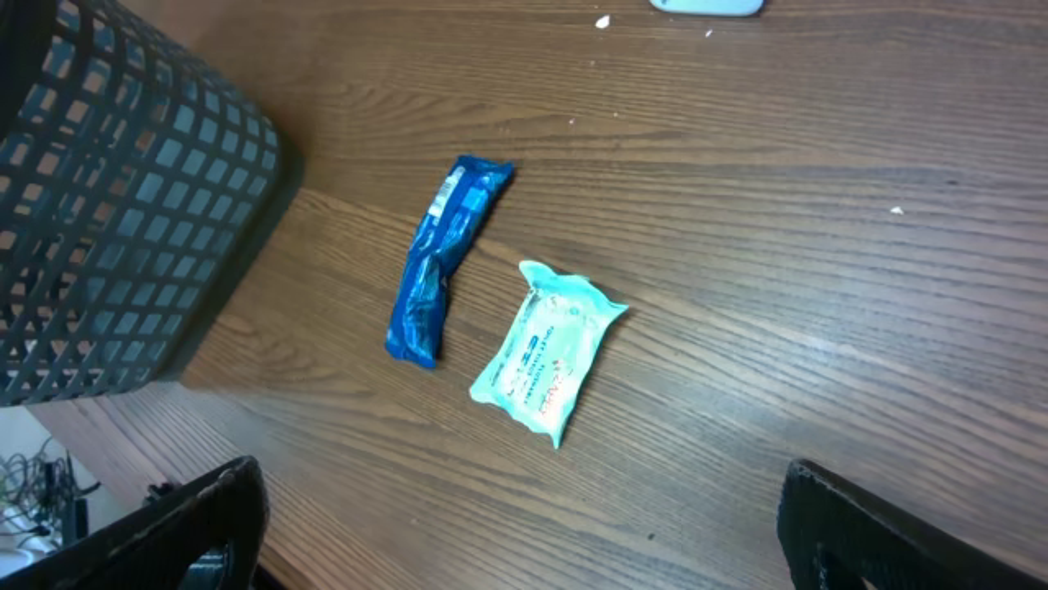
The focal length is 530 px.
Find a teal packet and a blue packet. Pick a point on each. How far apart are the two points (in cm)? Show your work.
Teal packet: pixel (529, 382), depth ≈ 39.2 cm
Blue packet: pixel (478, 177), depth ≈ 44.6 cm
Difference across the image ≈ 16.8 cm
Depth difference = 44.6 − 39.2 = 5.4 cm
Straight-line distance = √(difference across the image² + depth difference²) = √(16.8² + 5.4²) = 17.6 cm
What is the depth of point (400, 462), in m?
0.464
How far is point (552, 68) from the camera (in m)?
0.463
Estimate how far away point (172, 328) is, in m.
0.579
